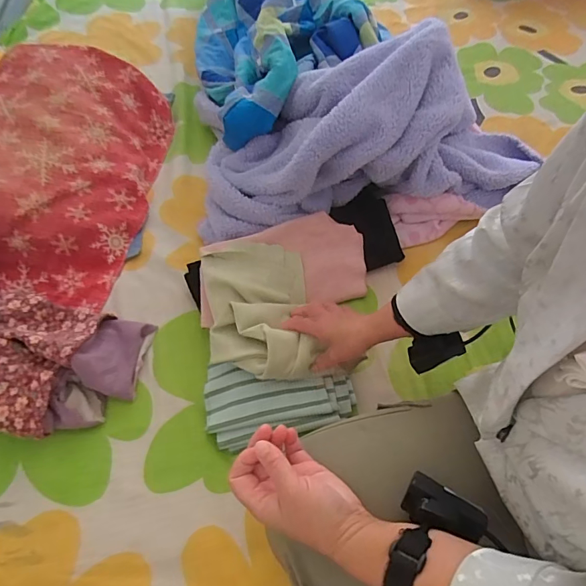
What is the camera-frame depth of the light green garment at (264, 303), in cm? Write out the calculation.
Opposite edges: (258, 242), (258, 378)
Real size across the line of sight ≈ 20.0 cm
Size in the image = 378 - 242 = 136 px
Focal length ≈ 420 px
Distance from the camera = focal length · real size / size in the image = 420 · 20.0 / 136 = 61.8 cm
